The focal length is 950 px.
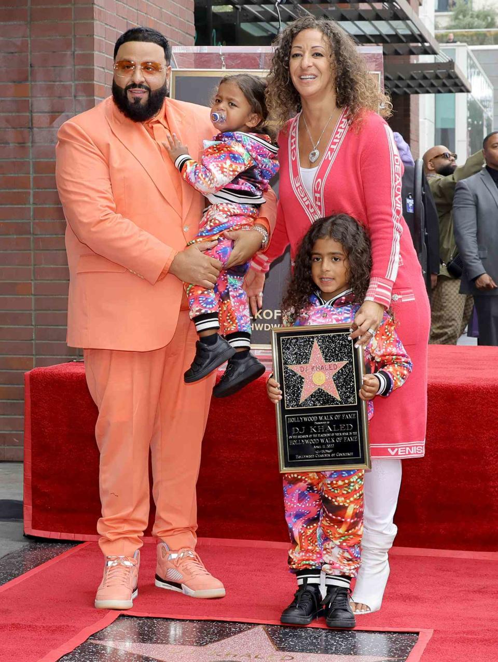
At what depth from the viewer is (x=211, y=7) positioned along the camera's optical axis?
884cm

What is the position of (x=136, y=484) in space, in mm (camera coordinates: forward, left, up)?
(3463, 409, -560)

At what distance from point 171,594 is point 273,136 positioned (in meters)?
1.72

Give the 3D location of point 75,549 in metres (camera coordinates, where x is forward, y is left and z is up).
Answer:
(4.18, 0.76, -0.96)

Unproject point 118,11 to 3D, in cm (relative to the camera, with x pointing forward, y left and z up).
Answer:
(578, 79, 194)

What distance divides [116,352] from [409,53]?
8.84 m

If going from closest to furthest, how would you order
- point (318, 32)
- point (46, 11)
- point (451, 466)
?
point (318, 32) → point (451, 466) → point (46, 11)

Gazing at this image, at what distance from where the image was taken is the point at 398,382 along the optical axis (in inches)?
120

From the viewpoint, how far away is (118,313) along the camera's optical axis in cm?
333

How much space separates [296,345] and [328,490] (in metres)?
0.49

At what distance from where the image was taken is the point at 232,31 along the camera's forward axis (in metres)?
9.26

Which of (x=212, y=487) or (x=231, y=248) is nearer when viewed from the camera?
(x=231, y=248)

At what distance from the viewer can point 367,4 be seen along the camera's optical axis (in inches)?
388

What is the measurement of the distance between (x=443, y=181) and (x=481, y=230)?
1.61 meters

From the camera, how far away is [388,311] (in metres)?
3.12

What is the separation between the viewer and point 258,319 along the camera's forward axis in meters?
5.23

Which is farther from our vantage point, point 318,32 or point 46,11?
point 46,11

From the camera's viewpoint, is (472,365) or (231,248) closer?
(231,248)

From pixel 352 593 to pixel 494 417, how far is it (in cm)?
105

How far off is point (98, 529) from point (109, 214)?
1.15m

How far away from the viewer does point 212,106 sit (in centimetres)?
343

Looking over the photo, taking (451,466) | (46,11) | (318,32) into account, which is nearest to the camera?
(318,32)

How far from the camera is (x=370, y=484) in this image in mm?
3227
